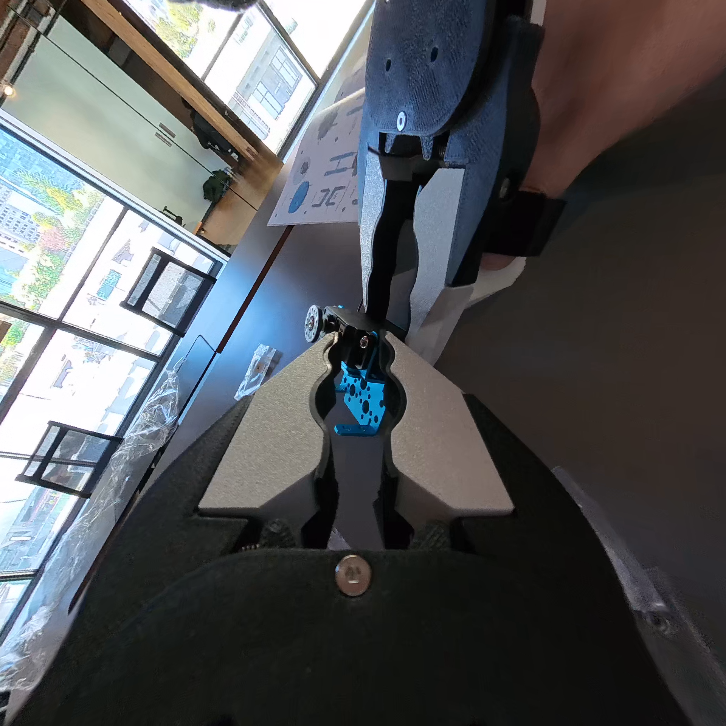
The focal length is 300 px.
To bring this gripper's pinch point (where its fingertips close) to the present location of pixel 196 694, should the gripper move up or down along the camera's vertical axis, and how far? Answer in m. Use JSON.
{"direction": "down", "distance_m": 0.057}

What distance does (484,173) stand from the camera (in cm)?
9.8

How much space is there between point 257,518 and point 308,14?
4.497 metres

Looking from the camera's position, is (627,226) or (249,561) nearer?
(249,561)

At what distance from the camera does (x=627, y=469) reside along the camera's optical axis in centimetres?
10.8

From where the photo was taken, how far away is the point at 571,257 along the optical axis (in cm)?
14.8

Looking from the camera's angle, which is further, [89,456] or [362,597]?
[89,456]

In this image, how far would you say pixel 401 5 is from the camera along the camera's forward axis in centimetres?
10.8

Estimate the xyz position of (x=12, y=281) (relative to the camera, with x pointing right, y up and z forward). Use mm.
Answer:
(-2704, 626, 2351)

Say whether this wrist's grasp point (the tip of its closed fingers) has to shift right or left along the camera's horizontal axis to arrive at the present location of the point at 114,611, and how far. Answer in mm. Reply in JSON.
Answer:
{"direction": "left", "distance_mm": 40}

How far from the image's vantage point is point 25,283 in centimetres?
239.5

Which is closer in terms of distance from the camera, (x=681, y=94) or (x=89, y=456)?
(x=681, y=94)

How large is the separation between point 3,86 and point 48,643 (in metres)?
3.969

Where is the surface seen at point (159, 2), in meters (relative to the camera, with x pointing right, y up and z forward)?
(-1.586, 2.803, 2.368)

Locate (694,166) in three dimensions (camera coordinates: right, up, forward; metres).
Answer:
(0.141, 0.084, 0.130)

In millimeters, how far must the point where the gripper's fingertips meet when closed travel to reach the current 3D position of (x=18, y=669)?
571

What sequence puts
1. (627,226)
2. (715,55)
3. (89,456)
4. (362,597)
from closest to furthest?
1. (362,597)
2. (715,55)
3. (627,226)
4. (89,456)

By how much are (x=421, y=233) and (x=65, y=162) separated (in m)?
3.386

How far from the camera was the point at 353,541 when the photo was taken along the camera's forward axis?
6.52 inches

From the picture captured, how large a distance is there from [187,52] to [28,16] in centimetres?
111.1

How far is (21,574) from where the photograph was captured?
294.8 cm

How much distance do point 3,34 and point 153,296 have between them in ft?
7.469

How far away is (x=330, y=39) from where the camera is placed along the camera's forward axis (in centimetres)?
312.8

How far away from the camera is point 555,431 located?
4.95 inches

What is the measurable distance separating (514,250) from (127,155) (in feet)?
13.818

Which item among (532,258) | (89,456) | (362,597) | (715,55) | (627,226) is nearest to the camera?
(362,597)

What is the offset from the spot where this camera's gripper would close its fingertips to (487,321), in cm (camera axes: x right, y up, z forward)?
(6.8, 0.8, 1.2)
